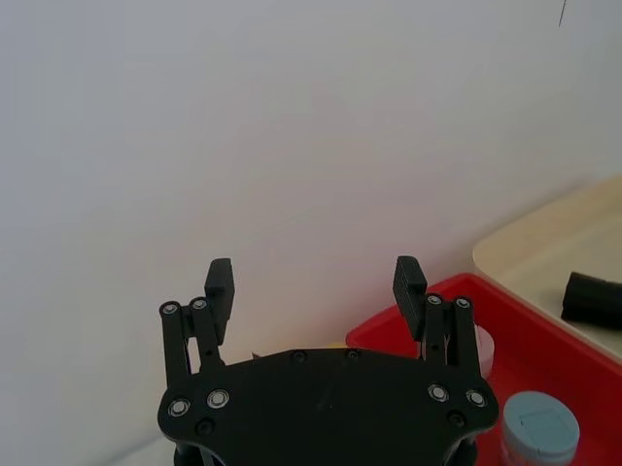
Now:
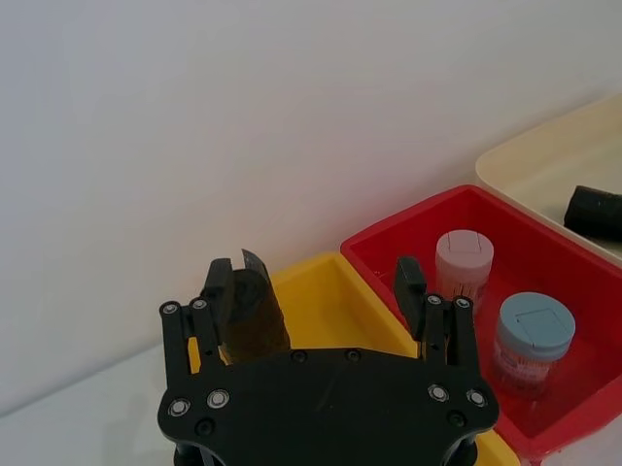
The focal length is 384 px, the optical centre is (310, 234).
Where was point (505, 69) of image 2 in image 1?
[493, 166]
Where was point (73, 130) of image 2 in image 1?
[100, 243]
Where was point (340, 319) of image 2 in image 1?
hidden
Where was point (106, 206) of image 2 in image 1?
[124, 308]
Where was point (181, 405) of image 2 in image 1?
on the gripper
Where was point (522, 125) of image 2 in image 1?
[514, 213]
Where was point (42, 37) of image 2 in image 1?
[81, 168]
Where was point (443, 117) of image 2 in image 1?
[438, 211]
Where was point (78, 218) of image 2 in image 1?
[97, 320]
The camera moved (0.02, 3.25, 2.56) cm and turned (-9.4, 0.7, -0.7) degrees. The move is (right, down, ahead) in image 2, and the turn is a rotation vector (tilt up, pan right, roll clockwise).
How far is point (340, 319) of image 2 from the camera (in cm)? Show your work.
Same point in image 1: hidden, so can't triangulate
Depth: about 41.4 cm
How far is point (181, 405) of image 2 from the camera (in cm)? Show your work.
Same point in image 1: it moves with the camera, so can't triangulate
Depth: about 10.3 cm
